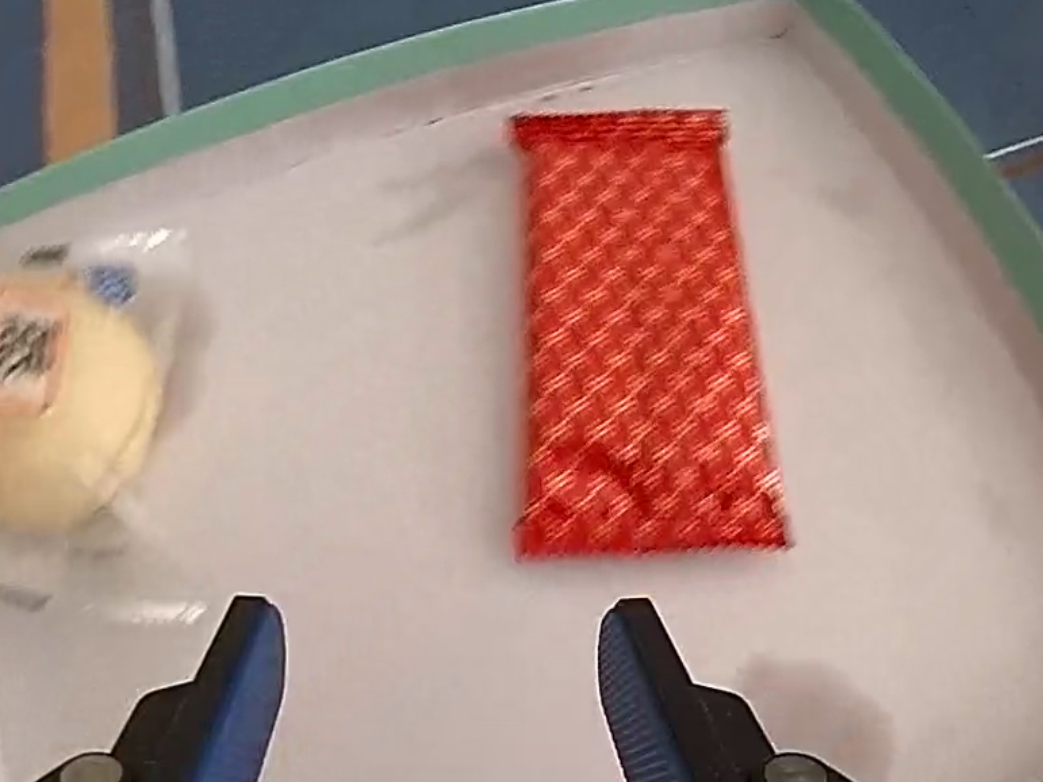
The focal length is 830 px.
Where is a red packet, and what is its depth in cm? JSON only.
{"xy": [647, 387], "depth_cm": 18.4}
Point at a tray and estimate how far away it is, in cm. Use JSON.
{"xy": [985, 613], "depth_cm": 16.4}
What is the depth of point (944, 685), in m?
0.159
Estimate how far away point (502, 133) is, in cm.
23.1
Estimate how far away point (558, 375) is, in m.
0.188
